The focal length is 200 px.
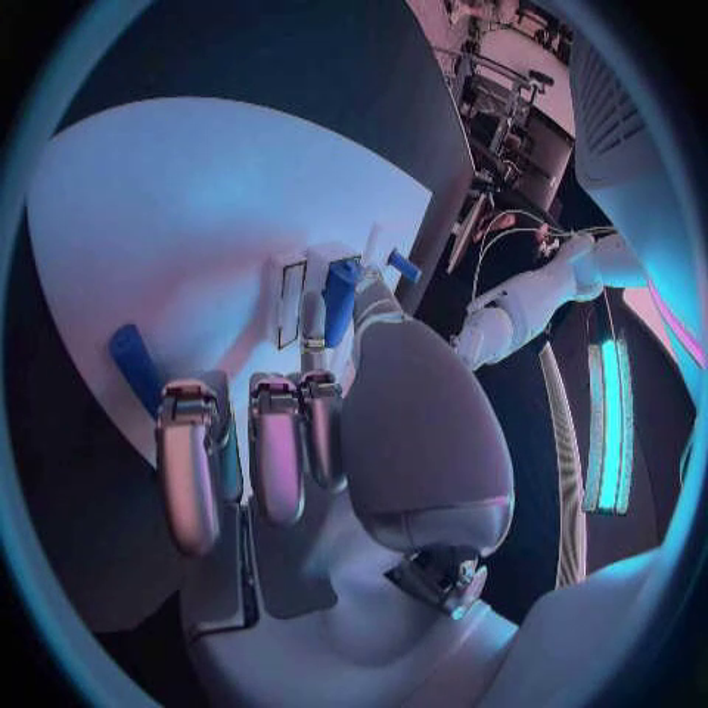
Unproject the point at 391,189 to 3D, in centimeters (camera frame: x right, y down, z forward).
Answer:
(4.3, -13.2, 17.2)

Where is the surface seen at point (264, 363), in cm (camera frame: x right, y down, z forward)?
(-6.9, 0.7, 15.5)

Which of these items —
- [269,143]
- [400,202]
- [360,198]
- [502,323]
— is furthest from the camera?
[502,323]

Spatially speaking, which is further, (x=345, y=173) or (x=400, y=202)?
(x=400, y=202)

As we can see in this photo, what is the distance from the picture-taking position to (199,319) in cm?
8.8

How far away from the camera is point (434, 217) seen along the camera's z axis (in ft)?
1.107

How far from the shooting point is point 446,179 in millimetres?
286

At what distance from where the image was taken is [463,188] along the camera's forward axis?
43.3 cm

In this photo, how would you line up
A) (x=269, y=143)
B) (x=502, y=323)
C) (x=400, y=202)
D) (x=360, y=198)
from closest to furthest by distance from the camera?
(x=269, y=143) → (x=360, y=198) → (x=400, y=202) → (x=502, y=323)

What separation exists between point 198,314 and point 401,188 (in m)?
0.213

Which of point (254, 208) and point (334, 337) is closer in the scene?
point (254, 208)

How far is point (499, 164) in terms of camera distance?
0.392 m

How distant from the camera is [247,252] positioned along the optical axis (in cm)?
9.4

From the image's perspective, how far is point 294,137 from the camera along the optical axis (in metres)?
0.077

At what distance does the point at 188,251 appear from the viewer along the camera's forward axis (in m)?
0.067

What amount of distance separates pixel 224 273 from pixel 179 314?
29 mm

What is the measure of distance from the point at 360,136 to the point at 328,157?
0.113 feet

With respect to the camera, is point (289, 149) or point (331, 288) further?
point (331, 288)

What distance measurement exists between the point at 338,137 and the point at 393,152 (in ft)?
0.252

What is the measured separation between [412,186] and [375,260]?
0.092 metres

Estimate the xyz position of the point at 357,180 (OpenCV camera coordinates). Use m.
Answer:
(0.007, -0.106, 0.131)

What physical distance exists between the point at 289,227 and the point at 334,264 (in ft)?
0.121

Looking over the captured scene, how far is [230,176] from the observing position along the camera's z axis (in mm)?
66
